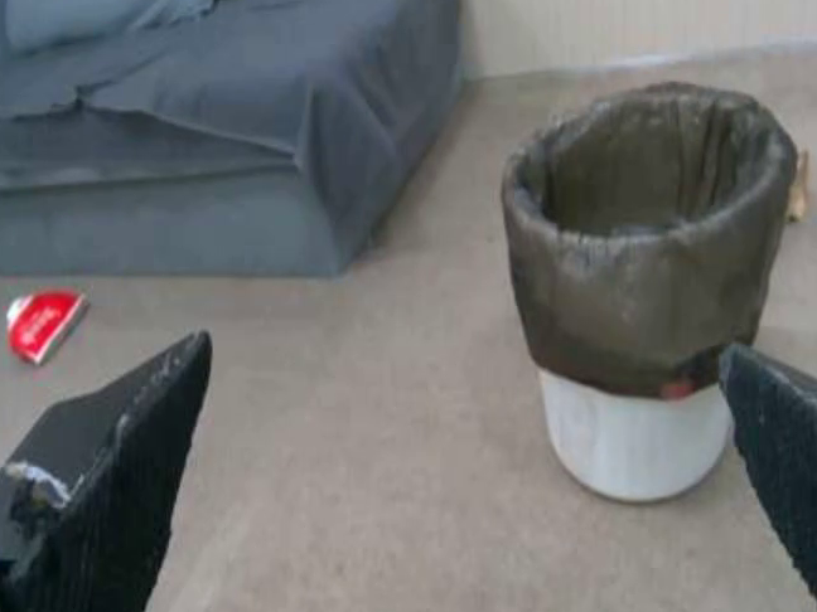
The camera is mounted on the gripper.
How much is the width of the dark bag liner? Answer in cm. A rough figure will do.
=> 23 cm
